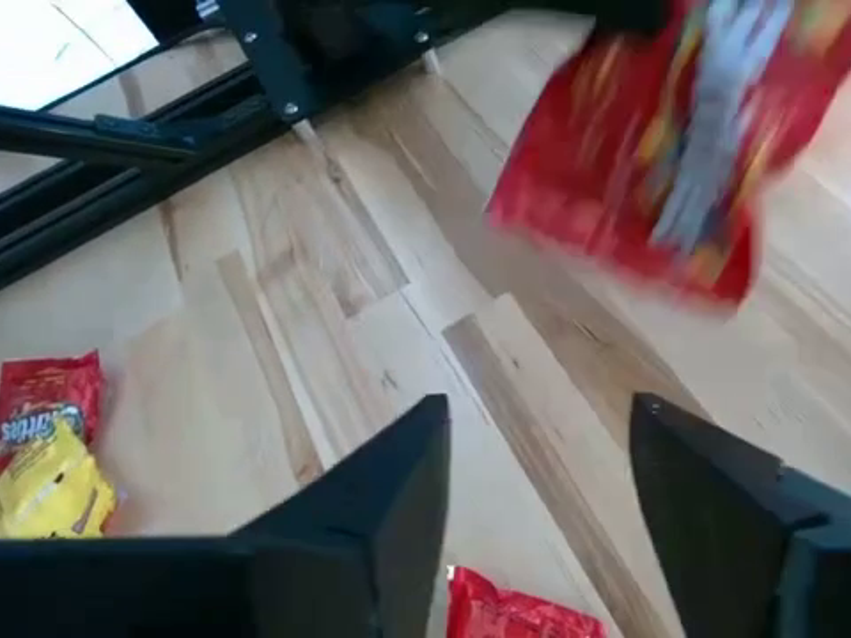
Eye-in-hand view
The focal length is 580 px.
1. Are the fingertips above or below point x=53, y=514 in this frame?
above
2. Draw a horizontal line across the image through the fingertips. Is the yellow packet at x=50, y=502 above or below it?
below
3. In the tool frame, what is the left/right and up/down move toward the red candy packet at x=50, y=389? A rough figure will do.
left 27 centimeters, down 10 centimeters
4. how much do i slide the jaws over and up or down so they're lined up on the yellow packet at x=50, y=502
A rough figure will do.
left 25 centimeters, down 14 centimeters
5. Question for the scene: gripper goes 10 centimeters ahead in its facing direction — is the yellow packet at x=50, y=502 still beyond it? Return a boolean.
true
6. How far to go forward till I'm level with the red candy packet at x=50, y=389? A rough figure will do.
20 centimeters
